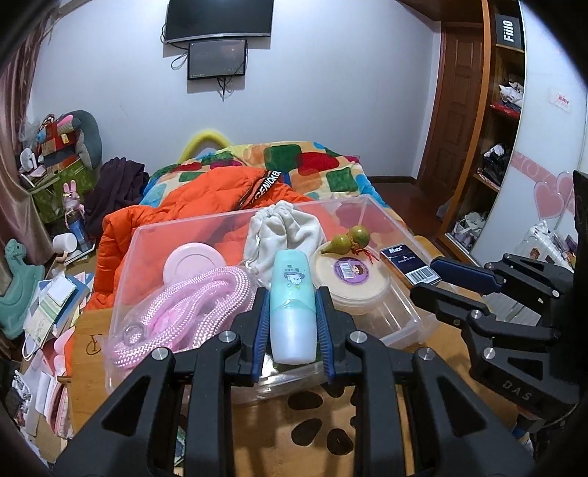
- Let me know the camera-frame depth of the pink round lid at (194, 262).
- Around 18 cm.
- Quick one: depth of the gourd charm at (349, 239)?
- About 18 cm.
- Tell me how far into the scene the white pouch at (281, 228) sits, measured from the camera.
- 19 cm or so.
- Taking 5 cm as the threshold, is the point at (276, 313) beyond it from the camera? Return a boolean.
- True
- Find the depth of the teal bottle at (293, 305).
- Maybe 11 cm.
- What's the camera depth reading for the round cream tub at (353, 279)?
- It's roughly 17 cm from the lens.
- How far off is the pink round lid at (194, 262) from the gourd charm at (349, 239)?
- That's roughly 13 cm.
